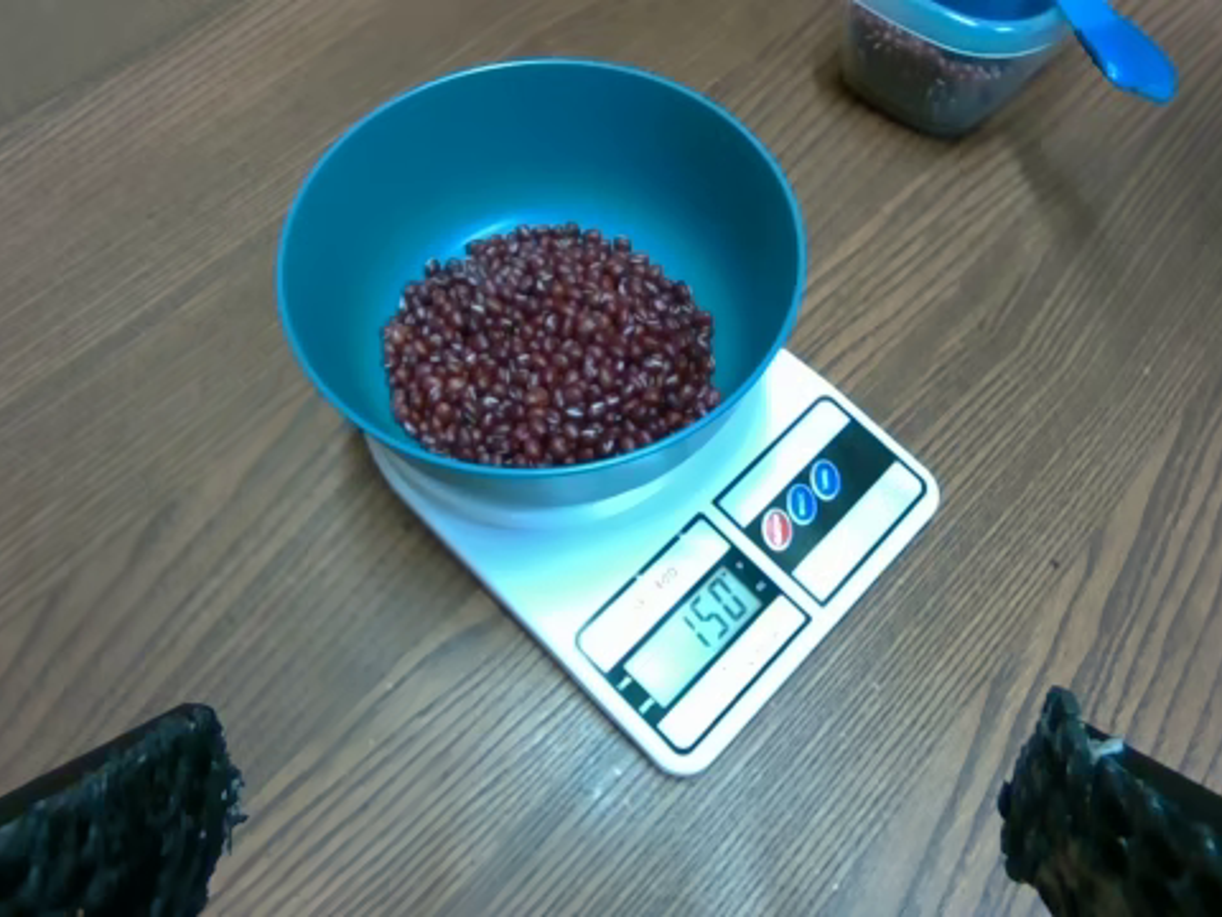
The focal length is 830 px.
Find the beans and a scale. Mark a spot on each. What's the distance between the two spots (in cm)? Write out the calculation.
Beans: pixel (551, 345), depth ≈ 29.6 cm
Scale: pixel (841, 497), depth ≈ 31.6 cm
Offset in the image plane ≈ 12.2 cm
Depth offset = 31.6 - 29.6 = 2.0 cm
Straight-line distance = sqrt(offset in the image plane^2 + depth offset^2) = sqrt(12.2^2 + 2.0^2) = 12.4 cm
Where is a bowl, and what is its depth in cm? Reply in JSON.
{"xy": [370, 230], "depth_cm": 30.2}
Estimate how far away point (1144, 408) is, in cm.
35.6
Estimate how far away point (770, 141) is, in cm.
42.8
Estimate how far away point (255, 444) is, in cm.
34.6
